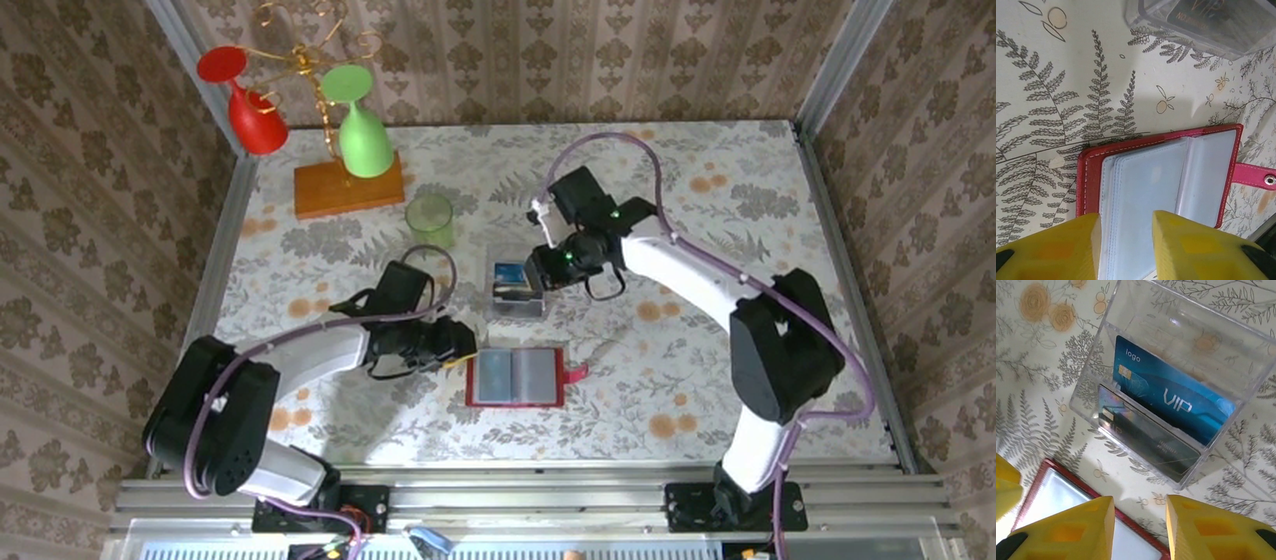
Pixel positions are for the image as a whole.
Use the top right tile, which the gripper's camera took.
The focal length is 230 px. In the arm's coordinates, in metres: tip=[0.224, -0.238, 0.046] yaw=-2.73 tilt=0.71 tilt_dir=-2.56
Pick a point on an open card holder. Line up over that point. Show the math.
Open card holder: at (1167, 174)
Spot straight below the gripper: (1094, 197)
Gap right in the image: about 0.051 m
Gap up in the image: about -0.004 m
Image right, in the arm's axes = (cos(yaw), sin(yaw)) = (cos(-2.73), sin(-2.73)) = (-0.916, -0.400)
Image up, in the arm's axes = (-sin(yaw), cos(yaw)) = (0.400, -0.916)
Move = gap right * image right + gap up * image up = 0.051 * (-0.916, -0.400) + (-0.004) * (0.400, -0.916) = (-0.048, -0.017) m
Target = tip + move = (0.224, -0.238) + (-0.048, -0.017) = (0.176, -0.255) m
Length of the move = sqrt((-0.048)^2 + (-0.017)^2) = 0.051 m
Lined up before the move (within 0.02 m)? 0.051 >= 0.02, so no
